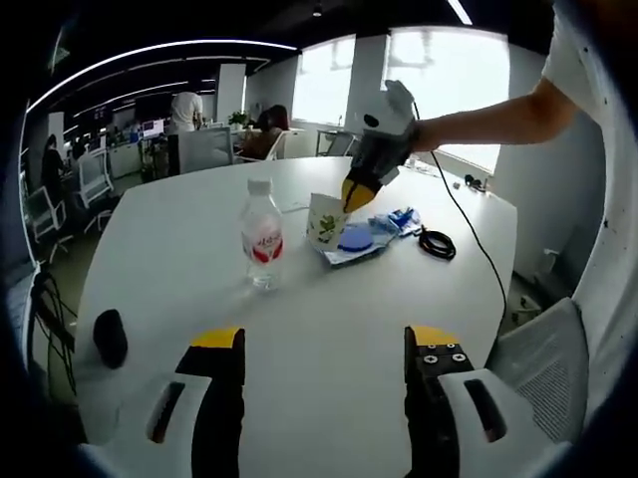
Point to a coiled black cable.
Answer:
[437, 243]

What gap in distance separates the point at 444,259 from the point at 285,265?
1.236 feet

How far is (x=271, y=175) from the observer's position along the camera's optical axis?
0.838m

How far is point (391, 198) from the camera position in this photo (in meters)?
0.767

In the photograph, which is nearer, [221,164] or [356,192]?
[356,192]

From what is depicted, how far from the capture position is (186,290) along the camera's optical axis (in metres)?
0.293

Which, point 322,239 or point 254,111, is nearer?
point 322,239

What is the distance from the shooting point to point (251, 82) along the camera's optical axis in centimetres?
492.6

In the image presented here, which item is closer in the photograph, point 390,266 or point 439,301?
point 439,301

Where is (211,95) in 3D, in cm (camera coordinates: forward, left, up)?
(424.7, 315.5, 399.4)

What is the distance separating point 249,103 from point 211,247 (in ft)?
22.070

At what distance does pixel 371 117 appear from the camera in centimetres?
24.7

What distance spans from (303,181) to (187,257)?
0.556 meters

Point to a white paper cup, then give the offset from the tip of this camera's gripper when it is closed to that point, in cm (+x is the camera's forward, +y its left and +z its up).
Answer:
(326, 218), offset (18.5, -0.5, 7.8)

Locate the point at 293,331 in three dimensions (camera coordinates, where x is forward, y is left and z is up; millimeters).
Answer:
(269, 43, -130)

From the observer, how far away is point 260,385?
19.3 centimetres

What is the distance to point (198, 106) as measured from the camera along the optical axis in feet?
6.190

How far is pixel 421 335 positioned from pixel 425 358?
0.071 ft

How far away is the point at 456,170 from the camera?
2043 millimetres
